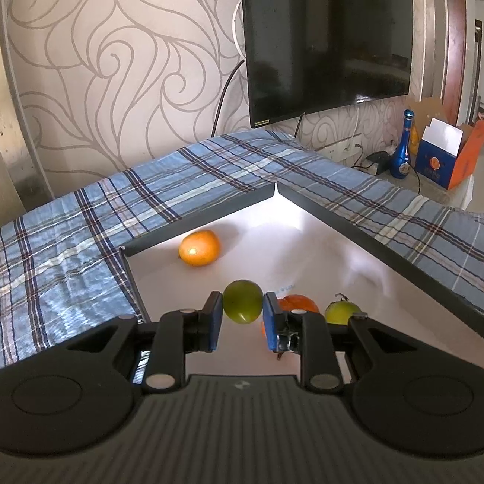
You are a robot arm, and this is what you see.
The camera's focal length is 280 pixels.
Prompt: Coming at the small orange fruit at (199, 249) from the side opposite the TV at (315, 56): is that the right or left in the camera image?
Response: left

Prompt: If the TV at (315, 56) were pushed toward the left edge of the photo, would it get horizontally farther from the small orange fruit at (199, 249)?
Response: no

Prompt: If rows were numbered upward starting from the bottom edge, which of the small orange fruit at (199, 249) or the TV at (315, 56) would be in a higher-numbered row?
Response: the TV

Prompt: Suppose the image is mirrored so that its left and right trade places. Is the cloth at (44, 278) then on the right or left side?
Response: right

